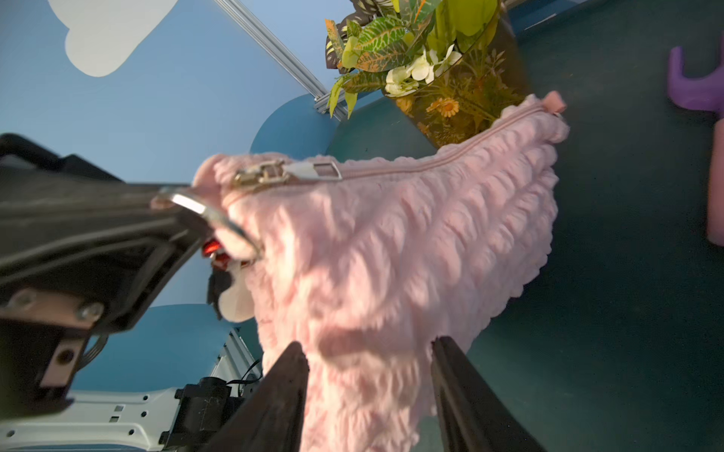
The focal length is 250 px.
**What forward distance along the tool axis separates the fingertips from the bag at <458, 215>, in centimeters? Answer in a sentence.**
The gripper's remaining advance to be level with the bag at <458, 215> is 7.4 cm.

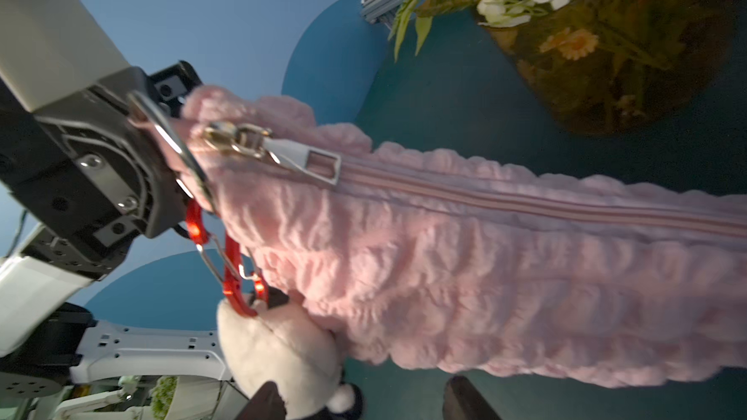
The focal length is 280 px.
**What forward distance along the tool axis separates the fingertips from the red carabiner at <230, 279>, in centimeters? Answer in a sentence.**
The gripper's remaining advance to be level with the red carabiner at <230, 279> is 4.2 cm.

